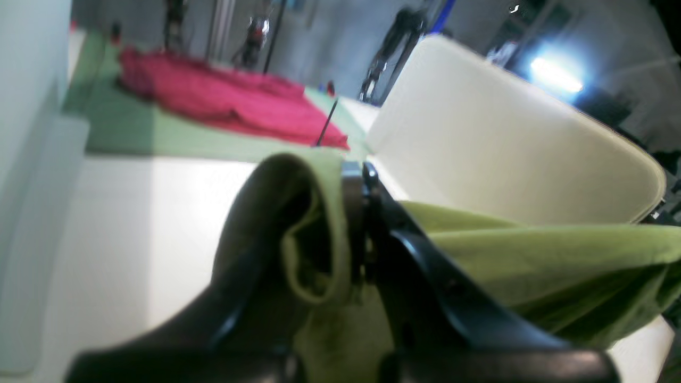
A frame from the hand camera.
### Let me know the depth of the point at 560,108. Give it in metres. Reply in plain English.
The range from the camera to the point at 560,108 is 0.629 m.

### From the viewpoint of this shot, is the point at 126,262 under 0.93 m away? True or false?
True.

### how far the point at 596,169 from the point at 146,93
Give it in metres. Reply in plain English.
As the crow flies, the point at 596,169 to the point at 146,93 is 1.049 m.

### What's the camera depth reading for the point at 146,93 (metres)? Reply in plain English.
As far as I can tell, the point at 146,93 is 0.729 m from the camera.

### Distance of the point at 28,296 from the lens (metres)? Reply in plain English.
The distance between the lens and the point at 28,296 is 0.350 m.

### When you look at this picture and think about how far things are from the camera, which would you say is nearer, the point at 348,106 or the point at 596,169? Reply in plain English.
Measured from the camera, the closer of the point at 348,106 and the point at 596,169 is the point at 596,169.

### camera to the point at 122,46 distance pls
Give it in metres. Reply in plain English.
The point at 122,46 is at a depth of 0.907 m.

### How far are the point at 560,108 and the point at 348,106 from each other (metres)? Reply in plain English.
A straight line from the point at 560,108 to the point at 348,106 would be 0.849 m long.

